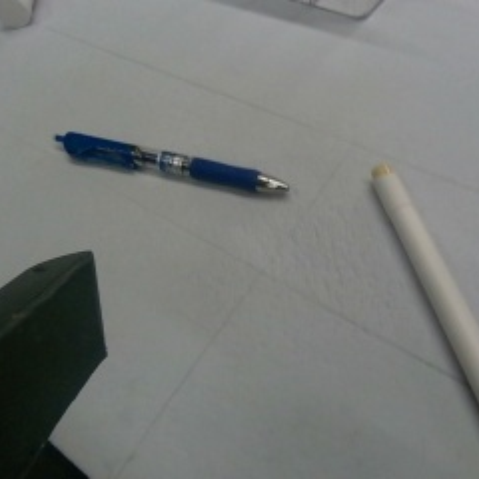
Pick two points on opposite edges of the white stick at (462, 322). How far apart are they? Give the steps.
Actual size: about 1.4 cm
Edges: (443, 333), (474, 317)
Size in pixels = sqrt((474 - 443)^2 + (333 - 317)^2) = 35 px
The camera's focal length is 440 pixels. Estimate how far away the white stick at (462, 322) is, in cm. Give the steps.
Distance from the camera = focal length * actual size / size in pixels = 440 * 1.4 / 35 = 17.6 cm
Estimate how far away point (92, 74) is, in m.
0.302
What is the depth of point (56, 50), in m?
0.322
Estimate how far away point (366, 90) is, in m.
0.265
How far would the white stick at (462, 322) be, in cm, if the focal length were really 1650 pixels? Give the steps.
Distance from the camera = focal length * actual size / size in pixels = 1650 * 1.4 / 35 = 66.0 cm
